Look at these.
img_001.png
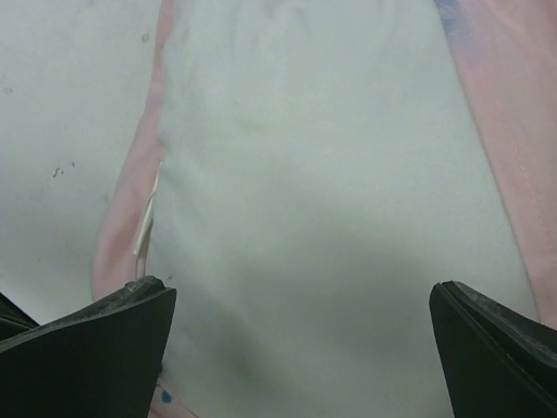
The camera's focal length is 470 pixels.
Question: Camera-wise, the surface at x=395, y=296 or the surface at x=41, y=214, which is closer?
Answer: The surface at x=395, y=296.

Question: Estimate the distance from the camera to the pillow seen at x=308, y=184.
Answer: Approximately 0.326 m.

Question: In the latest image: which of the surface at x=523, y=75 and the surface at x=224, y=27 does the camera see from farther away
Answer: The surface at x=224, y=27.

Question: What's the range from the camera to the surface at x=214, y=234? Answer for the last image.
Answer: Approximately 0.338 m.

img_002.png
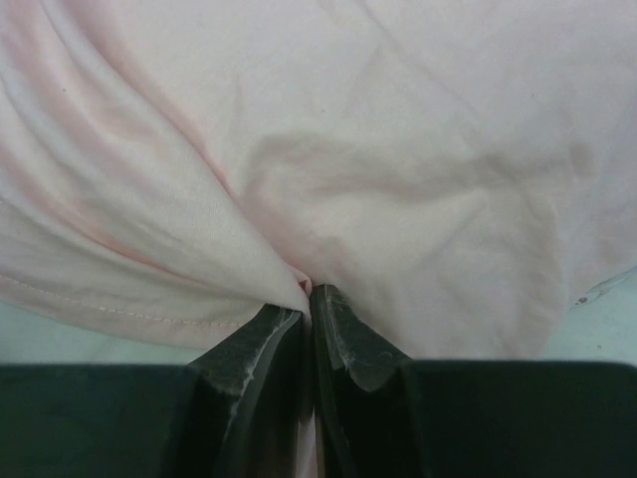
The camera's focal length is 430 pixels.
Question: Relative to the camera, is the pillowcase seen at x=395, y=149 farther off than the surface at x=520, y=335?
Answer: No.

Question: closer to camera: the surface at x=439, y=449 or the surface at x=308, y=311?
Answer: The surface at x=439, y=449.

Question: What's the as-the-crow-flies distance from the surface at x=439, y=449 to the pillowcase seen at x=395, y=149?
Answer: Approximately 0.119 m.

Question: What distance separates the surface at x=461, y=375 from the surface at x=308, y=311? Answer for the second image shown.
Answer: Approximately 0.095 m.

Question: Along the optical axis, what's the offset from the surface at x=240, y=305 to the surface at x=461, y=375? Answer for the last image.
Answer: Approximately -0.113 m.

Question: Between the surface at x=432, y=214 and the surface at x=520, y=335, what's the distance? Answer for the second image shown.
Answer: Approximately 0.062 m.

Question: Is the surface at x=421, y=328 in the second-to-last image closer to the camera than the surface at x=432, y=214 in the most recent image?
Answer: No.

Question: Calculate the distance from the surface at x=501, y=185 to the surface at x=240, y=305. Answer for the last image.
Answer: Approximately 0.101 m.

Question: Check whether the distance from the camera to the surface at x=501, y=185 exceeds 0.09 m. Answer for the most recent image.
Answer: Yes.

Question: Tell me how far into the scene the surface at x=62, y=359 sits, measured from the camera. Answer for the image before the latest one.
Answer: Approximately 0.087 m.

